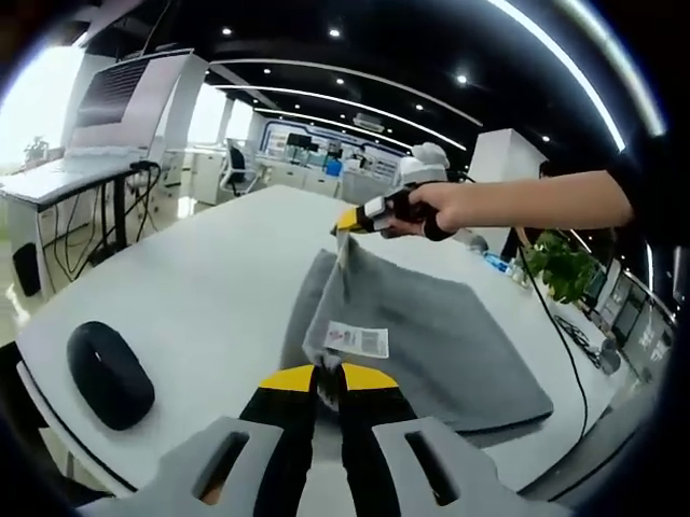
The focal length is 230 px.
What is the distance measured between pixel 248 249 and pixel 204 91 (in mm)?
5427

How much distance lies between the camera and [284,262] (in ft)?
1.189

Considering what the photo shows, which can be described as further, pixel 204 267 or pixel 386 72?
pixel 386 72

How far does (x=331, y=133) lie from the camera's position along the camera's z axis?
527.8cm

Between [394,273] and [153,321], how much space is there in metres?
0.395

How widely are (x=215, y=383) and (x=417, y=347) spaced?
0.225 meters

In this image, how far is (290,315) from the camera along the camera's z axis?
250 millimetres

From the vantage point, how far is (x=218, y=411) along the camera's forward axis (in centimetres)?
12.1

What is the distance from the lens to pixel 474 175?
3318mm

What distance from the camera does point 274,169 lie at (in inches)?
105.07

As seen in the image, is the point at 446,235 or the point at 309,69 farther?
the point at 309,69

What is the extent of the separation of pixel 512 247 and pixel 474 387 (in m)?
1.847

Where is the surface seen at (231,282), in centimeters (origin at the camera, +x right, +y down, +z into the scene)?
(-13.4, 2.5, 26.8)

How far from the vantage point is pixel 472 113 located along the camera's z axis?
9.441 feet

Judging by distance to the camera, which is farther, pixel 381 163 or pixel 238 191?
pixel 381 163

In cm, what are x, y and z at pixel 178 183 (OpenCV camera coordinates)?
(-270.6, -134.7, 304.3)

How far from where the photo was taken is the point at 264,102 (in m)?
4.958
